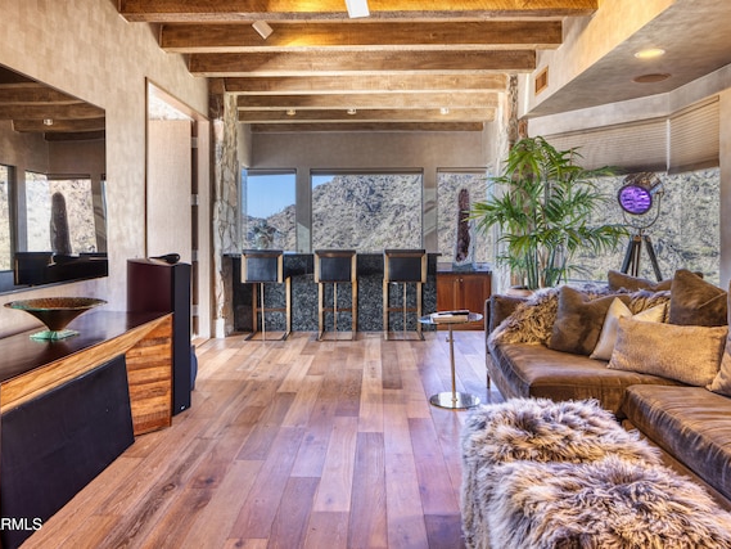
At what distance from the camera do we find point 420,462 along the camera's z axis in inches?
108

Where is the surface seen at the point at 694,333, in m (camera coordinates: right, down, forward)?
(1.49, 0.27, 2.58)

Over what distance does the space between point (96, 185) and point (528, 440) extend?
9.92 ft

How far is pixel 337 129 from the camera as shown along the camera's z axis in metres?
8.49

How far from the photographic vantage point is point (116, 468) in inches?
105

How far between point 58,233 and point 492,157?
5882mm

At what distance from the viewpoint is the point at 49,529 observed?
6.90 feet

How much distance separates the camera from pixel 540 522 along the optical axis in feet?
4.24

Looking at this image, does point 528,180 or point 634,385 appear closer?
point 634,385

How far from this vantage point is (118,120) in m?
3.95

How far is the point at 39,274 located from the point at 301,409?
5.52ft

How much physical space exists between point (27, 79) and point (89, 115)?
24.6 inches

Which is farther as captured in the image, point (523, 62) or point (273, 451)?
point (523, 62)

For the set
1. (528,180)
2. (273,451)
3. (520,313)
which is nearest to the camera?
(273,451)

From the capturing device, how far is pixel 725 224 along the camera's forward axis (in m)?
4.11

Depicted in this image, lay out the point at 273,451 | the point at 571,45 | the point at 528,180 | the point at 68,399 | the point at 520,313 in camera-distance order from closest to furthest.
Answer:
the point at 68,399 → the point at 273,451 → the point at 520,313 → the point at 571,45 → the point at 528,180

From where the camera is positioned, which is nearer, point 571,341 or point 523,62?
point 571,341

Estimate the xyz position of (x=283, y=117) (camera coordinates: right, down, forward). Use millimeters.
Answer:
(-1109, -2113, 7646)

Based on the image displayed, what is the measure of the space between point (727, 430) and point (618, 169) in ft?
13.0

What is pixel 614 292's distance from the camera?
337cm

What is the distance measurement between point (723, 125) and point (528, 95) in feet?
6.34

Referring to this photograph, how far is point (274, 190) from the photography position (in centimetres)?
865

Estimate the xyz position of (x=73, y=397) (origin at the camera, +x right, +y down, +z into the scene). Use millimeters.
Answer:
(-1253, 530, 2432)
